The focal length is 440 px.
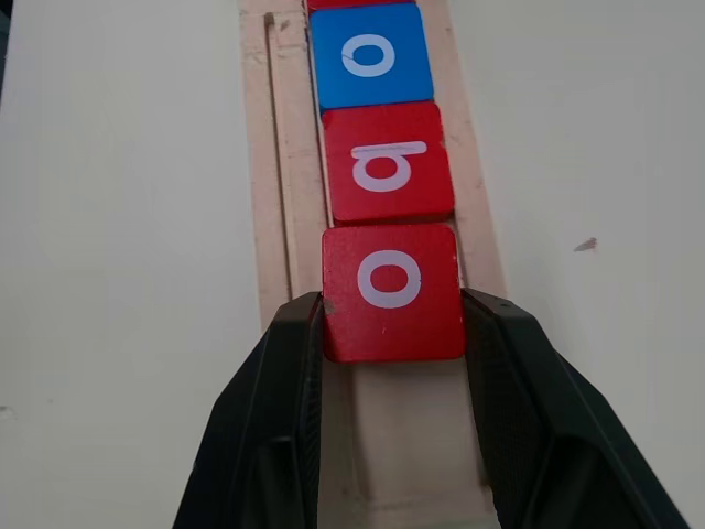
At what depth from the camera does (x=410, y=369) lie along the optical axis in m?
0.102

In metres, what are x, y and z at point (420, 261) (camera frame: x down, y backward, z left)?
(0.000, -0.090, -0.015)

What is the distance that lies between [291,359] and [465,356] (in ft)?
0.140

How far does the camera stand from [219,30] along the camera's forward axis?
5.05 inches

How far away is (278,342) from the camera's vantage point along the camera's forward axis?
0.250 feet

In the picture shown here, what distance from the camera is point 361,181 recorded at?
0.105 meters

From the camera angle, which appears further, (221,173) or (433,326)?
(221,173)

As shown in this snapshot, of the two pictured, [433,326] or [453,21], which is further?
[453,21]

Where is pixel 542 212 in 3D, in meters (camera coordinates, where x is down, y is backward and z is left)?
(-0.014, -0.117, -0.053)

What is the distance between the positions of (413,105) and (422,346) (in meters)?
0.061

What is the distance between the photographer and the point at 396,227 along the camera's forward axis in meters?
0.092

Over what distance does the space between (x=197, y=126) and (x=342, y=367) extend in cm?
7.8

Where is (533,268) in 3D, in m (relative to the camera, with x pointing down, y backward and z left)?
(0.001, -0.114, -0.049)

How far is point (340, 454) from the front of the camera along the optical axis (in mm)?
98

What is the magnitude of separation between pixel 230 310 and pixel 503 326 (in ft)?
0.222

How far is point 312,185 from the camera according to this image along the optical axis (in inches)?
4.36

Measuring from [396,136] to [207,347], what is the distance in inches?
2.80

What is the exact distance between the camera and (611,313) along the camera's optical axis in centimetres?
11.2

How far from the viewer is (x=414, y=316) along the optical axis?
87 millimetres

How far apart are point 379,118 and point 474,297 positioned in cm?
5.0
